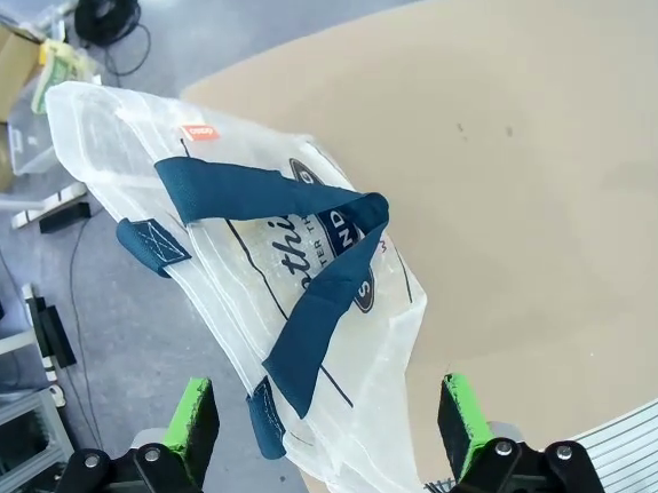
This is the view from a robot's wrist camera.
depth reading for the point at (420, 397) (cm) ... 48.1
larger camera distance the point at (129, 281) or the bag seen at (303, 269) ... point at (129, 281)
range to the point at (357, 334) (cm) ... 33.1
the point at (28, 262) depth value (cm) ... 164.2
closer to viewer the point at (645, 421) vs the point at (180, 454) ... point at (180, 454)
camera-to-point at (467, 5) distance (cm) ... 43.6
